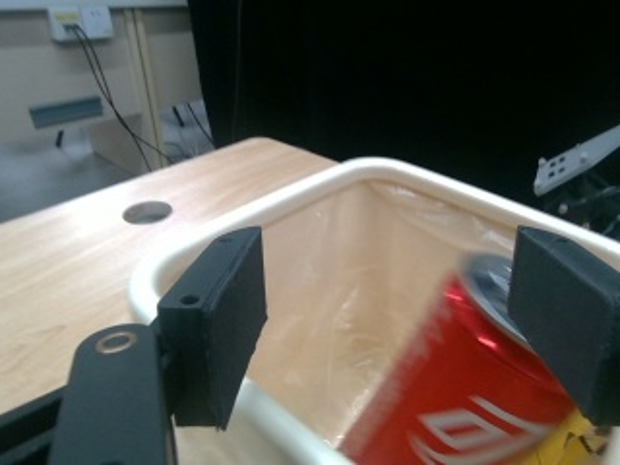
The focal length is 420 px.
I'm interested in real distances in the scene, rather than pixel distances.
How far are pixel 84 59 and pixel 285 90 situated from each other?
0.654 metres

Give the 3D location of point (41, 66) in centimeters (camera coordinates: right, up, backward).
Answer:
(-81.0, 50.3, -134.0)

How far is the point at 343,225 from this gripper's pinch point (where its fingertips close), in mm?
149

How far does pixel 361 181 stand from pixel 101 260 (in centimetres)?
27.2

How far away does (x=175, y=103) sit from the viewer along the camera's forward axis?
5.609ft

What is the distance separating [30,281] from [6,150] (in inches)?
83.39

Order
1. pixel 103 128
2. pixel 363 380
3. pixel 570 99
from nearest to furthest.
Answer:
pixel 363 380
pixel 570 99
pixel 103 128

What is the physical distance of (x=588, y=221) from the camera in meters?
0.276

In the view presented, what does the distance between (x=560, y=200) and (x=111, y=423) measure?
31.0 centimetres

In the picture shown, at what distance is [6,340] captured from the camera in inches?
12.60

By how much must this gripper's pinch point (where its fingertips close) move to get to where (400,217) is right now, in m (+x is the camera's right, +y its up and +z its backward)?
(0.037, 0.017, -0.145)

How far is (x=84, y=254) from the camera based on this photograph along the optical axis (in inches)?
16.14

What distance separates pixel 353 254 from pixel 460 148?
3.368ft

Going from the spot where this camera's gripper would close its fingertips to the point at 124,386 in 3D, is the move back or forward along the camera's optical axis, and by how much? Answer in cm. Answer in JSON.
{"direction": "back", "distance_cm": 5.4}

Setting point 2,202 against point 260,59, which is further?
point 2,202

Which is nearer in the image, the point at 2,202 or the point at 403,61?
the point at 403,61

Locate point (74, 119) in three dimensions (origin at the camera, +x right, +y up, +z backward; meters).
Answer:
(-0.779, 0.378, -1.462)

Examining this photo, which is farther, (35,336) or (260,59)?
(260,59)

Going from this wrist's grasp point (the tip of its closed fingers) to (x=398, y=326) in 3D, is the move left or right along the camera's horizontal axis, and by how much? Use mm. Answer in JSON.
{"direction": "right", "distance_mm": 41}

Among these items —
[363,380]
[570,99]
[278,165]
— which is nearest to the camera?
[363,380]

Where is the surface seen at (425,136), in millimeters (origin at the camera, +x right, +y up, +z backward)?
(349, 289, -1242)

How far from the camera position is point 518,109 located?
1.025m

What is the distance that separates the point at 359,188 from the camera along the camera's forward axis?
258mm

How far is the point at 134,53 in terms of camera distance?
4.984 ft

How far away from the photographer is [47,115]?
4.604ft

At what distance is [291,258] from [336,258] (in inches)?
1.33

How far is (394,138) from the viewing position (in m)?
1.328
